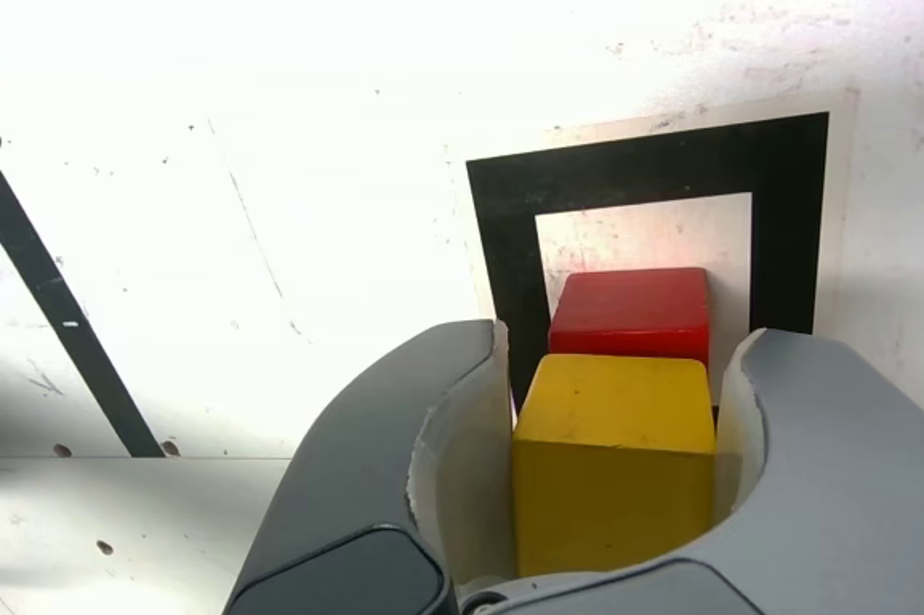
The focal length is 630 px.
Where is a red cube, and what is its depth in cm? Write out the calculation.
Location: (638, 313)
Edge pixels: (554, 317), (708, 317)
Apparent size = 708 - 554 = 154 px
Physical size ≈ 3.9 cm
Depth = focal length × physical size / apparent size = 630 × 3.9 / 154 = 16.0 cm
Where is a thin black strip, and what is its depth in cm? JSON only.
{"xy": [108, 399], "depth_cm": 27.1}
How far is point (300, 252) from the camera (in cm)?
21.1
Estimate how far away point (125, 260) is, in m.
0.23
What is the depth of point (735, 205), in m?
0.17
